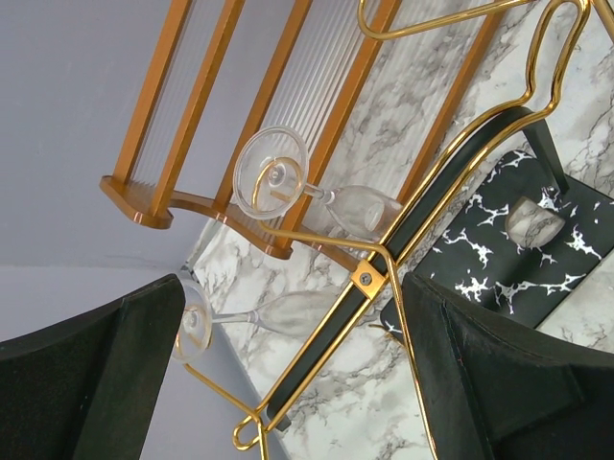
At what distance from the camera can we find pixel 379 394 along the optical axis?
1.640ft

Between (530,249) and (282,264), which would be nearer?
(530,249)

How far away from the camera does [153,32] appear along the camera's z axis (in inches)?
18.70

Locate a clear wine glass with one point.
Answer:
(307, 192)

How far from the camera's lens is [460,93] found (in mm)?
462

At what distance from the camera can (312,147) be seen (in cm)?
41.4

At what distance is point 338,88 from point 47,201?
0.459 meters

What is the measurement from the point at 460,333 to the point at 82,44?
0.530 m

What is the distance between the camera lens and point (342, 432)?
526 mm

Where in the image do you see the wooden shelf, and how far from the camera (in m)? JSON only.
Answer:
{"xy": [192, 116], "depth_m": 0.318}

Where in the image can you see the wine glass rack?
[369,279]

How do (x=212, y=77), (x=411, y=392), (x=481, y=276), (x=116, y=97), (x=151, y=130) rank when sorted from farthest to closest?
(x=116, y=97)
(x=411, y=392)
(x=481, y=276)
(x=151, y=130)
(x=212, y=77)

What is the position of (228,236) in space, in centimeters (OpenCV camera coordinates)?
(-15.6, 0.2, 71.9)

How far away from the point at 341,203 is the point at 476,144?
17.1 centimetres

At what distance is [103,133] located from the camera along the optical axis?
53.0 cm

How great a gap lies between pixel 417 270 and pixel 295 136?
0.277 m

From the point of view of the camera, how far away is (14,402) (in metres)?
0.064

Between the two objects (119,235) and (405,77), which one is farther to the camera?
(119,235)

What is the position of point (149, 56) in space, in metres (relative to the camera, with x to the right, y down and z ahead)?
(-0.213, -0.236, 0.492)

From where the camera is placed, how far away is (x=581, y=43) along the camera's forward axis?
0.402m
